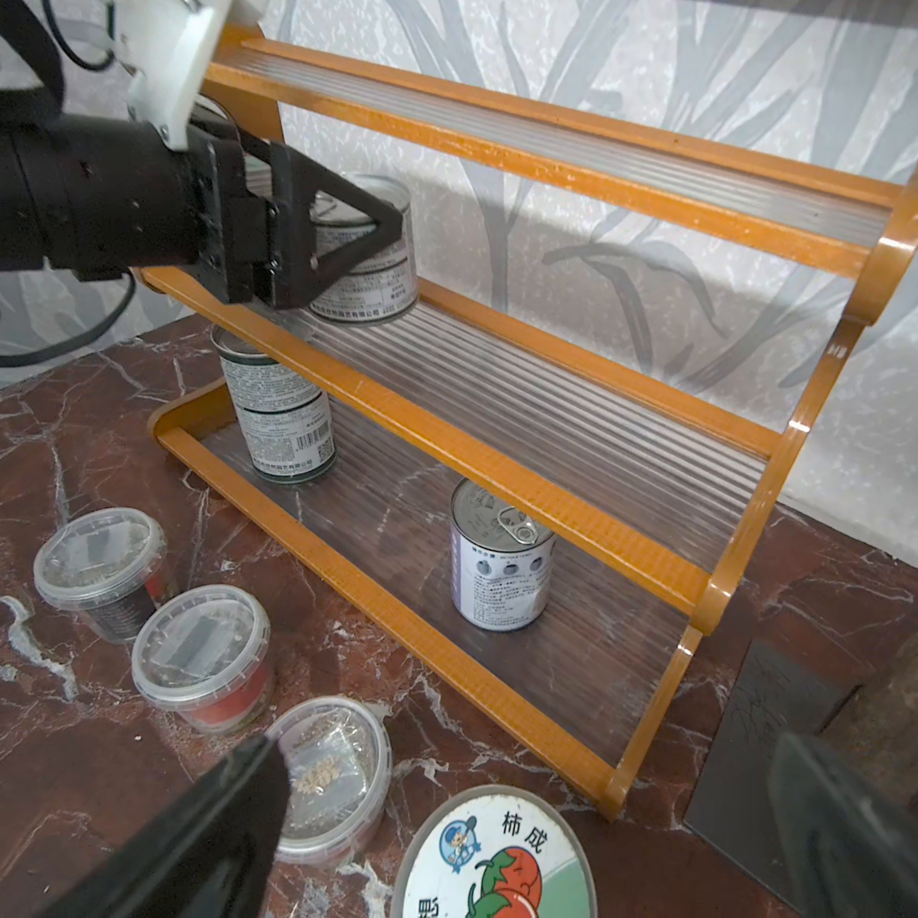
Do I correct left or right to get aligned with the bottom tier? Answer: Right.
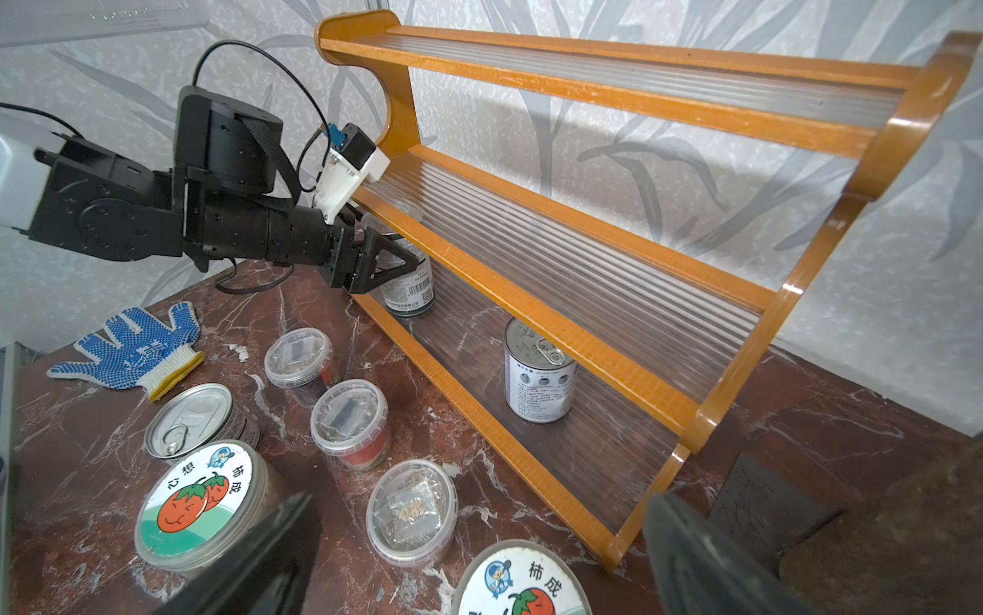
Do I correct left or right to get aligned with the jar lid at 298,353? Answer: Left.
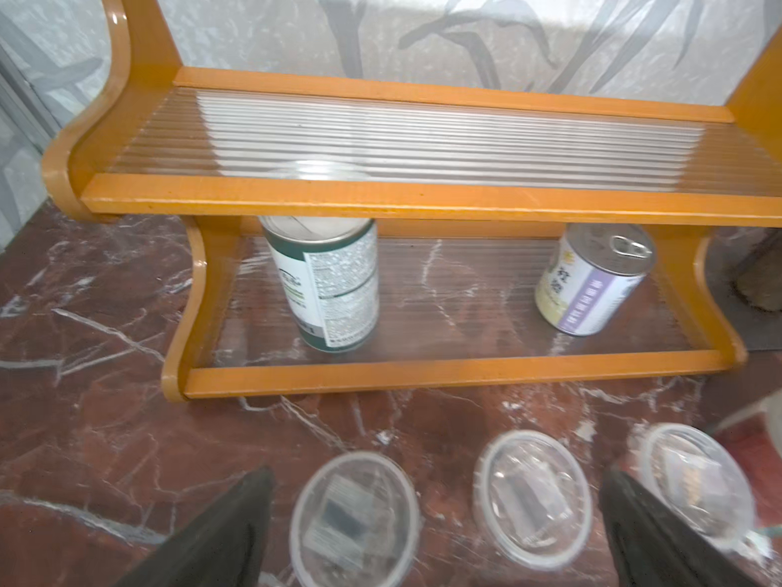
Do I correct left or right to get aligned with the labelled tin can at 602,260? Answer: Right.
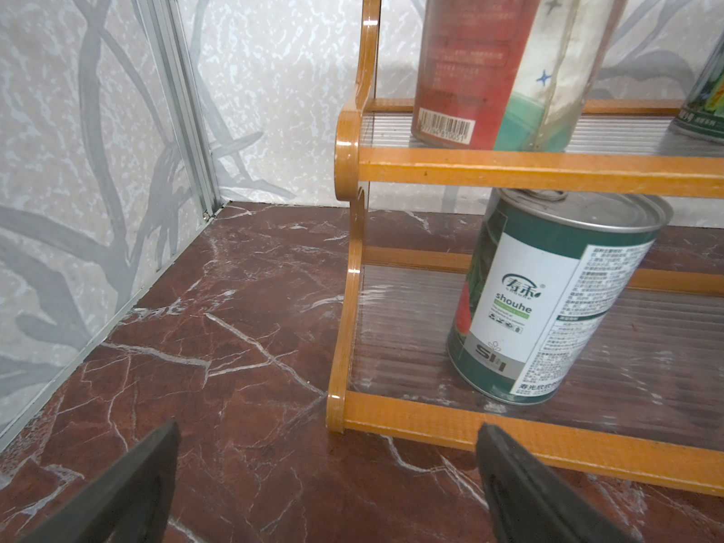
Do I correct left or right to get aligned with the tin can at 512,55? Answer: Right.
